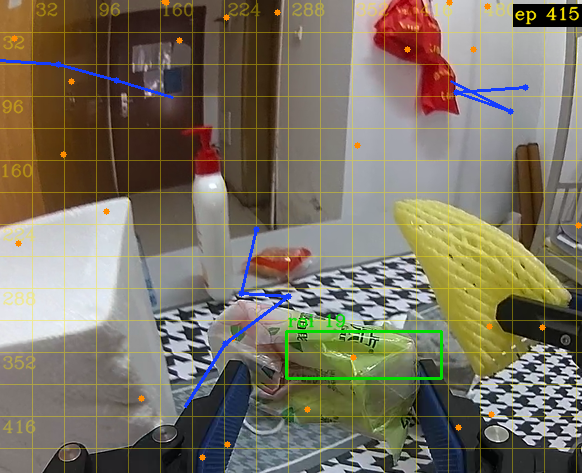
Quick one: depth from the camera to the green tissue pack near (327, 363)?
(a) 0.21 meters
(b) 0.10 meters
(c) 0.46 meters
b
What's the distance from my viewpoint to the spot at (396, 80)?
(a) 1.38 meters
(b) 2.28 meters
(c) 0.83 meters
a
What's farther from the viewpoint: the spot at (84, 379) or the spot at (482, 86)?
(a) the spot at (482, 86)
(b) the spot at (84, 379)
a
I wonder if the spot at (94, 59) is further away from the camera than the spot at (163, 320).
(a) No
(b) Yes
b
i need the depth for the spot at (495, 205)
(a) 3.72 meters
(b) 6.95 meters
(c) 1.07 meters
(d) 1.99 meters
d
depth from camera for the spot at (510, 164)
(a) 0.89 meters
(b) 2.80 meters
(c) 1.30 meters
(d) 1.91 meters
d
